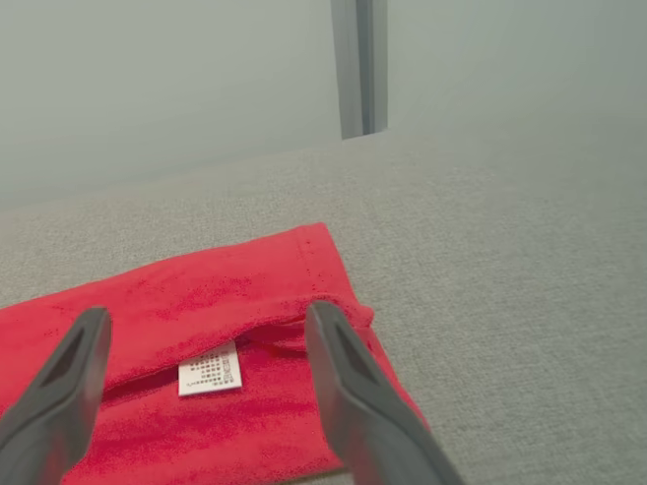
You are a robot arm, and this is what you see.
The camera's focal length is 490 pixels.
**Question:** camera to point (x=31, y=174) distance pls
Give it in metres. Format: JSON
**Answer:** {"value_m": 0.663}

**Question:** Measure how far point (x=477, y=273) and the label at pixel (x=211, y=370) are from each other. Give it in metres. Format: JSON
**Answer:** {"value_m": 0.139}

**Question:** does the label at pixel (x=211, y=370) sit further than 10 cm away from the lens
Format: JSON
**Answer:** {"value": true}

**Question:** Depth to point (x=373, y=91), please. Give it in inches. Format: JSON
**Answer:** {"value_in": 28.4}

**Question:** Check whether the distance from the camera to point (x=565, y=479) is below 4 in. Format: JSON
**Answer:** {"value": false}

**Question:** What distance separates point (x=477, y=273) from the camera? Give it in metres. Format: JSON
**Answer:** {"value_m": 0.258}

